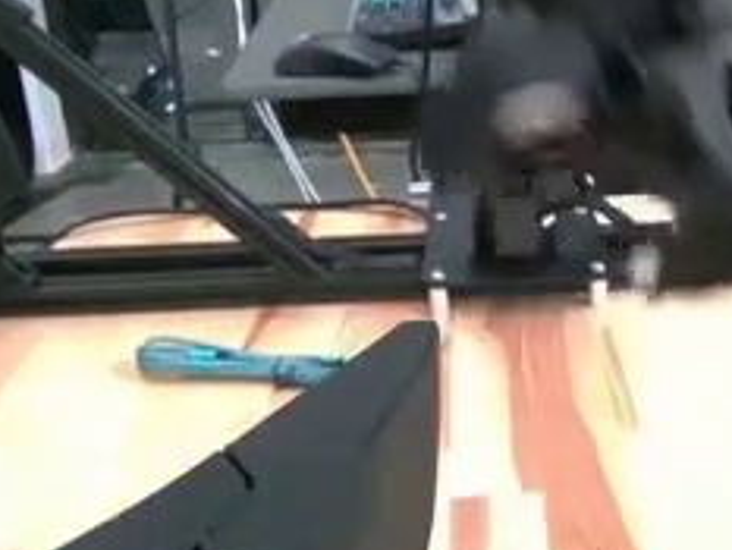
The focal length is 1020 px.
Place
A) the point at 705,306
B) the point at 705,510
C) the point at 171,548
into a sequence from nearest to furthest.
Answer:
1. the point at 171,548
2. the point at 705,510
3. the point at 705,306

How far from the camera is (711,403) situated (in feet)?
1.82

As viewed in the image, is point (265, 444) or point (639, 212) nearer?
point (265, 444)

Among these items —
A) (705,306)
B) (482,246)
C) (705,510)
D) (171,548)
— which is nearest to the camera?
(171,548)

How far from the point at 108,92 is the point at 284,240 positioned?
0.15 meters

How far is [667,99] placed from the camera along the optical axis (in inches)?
11.36

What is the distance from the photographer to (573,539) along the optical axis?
46.8 centimetres

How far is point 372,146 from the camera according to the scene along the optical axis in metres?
1.08

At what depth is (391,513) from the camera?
8.4 cm

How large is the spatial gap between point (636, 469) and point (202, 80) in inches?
127.47

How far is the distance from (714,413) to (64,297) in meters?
0.45

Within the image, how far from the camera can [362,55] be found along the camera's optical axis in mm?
1070

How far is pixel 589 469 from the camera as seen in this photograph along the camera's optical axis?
0.51 metres

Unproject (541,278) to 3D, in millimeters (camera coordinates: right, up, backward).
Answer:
(122, -2, -690)

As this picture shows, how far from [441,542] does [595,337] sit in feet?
0.69

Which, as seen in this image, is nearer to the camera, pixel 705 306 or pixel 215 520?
pixel 215 520

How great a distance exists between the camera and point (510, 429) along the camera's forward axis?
554mm

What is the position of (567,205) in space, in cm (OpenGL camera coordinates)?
(14.3, 4.9, -70.5)

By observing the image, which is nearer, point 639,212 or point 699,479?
point 699,479

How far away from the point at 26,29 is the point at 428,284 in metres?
0.30

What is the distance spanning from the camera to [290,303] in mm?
725

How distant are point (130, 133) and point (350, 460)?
651 millimetres

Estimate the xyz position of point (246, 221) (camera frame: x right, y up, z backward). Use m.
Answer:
(-0.079, 0.038, -0.727)
